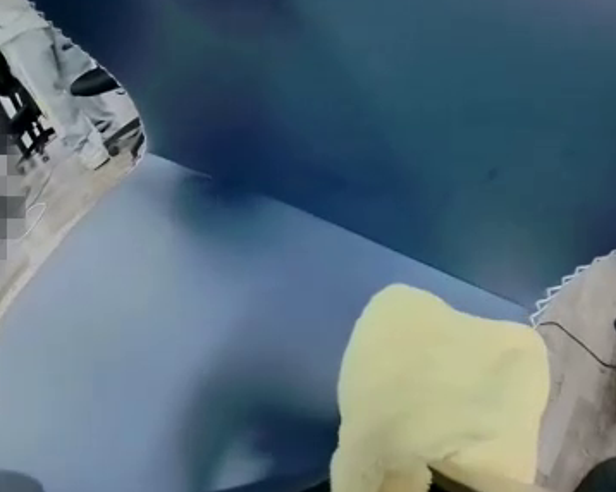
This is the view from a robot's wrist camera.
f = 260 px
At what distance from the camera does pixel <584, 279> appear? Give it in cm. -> 58.2 centimeters
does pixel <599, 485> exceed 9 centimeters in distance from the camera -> yes
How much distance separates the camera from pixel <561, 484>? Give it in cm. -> 22.3 centimeters
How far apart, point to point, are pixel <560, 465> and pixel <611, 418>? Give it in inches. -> 9.9 inches
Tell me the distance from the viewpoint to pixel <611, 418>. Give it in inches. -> 10.6 inches
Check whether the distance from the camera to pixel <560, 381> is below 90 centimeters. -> yes
